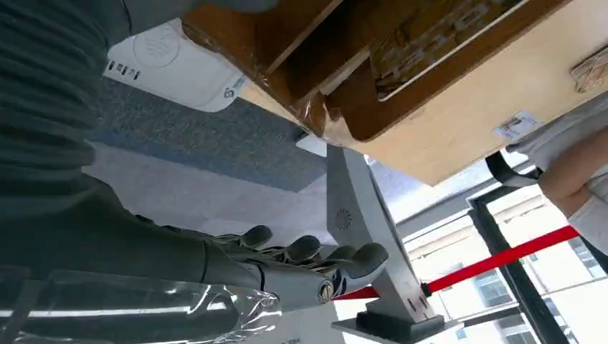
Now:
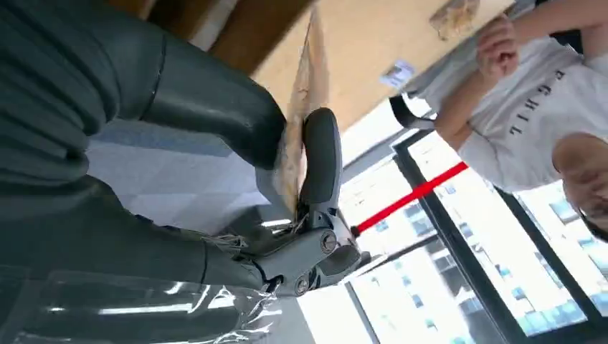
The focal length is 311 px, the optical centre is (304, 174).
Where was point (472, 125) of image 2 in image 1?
[590, 187]
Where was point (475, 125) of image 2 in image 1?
[596, 189]
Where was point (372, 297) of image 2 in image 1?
out of view
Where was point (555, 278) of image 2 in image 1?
out of view
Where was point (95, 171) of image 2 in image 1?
[179, 192]
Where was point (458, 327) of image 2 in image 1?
out of view
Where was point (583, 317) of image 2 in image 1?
out of view
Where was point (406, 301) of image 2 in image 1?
out of view
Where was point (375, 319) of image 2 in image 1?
out of view
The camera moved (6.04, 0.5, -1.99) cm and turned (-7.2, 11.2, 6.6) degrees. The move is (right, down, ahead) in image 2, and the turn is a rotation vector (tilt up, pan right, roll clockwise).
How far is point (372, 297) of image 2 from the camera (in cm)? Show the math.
In image 1: out of view, so can't triangulate
Depth by eye ≈ 379.7 cm
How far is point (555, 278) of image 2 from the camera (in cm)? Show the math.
In image 1: out of view, so can't triangulate
Depth by eye ≈ 271.2 cm
